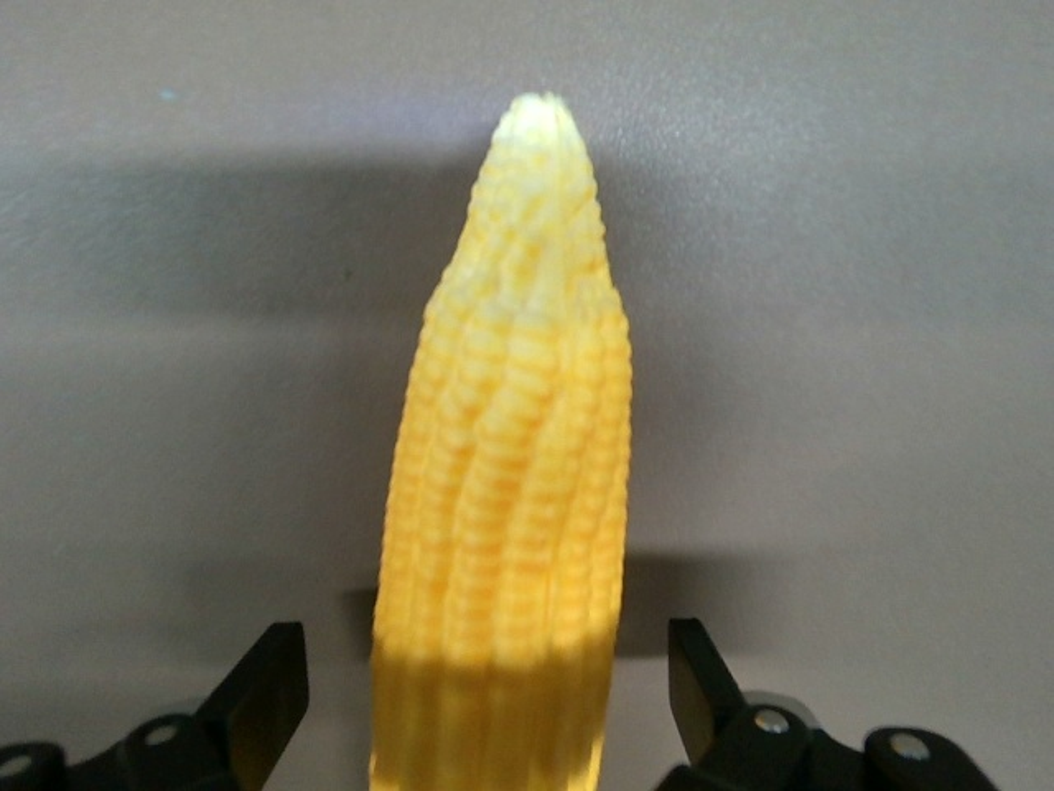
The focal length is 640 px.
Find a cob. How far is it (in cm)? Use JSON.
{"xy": [511, 445], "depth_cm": 10.8}
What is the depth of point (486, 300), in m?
0.109
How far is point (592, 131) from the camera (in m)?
0.130
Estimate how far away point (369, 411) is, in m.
0.148
